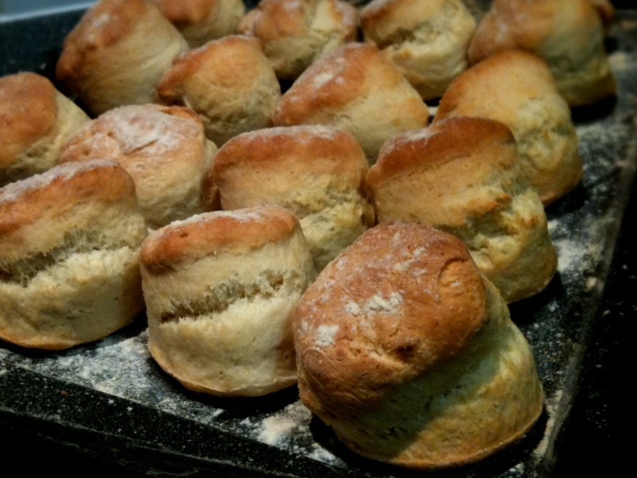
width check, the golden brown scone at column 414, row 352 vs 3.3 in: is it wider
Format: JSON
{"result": false}
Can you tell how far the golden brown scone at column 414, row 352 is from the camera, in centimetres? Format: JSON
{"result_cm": 32}
